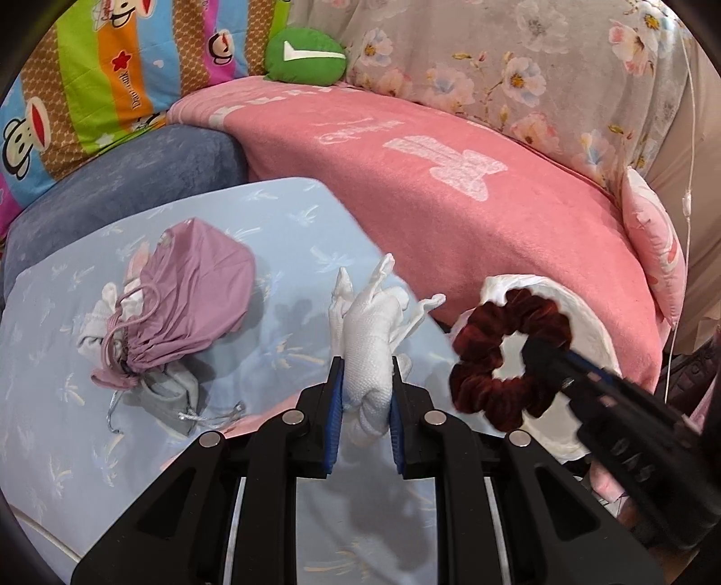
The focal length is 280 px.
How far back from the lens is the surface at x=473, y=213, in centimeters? It's about 37.7 centimeters away.
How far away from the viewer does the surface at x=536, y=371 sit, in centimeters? Approximately 12.2 centimeters.
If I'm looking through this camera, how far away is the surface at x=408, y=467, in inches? Its depth is about 2.5 inches.
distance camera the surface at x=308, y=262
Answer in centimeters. The camera is 30.5 centimeters from the surface at x=308, y=262.
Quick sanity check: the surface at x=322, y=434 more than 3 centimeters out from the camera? Yes.
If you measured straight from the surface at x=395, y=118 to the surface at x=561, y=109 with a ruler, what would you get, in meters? My estimate is 0.577 meters.
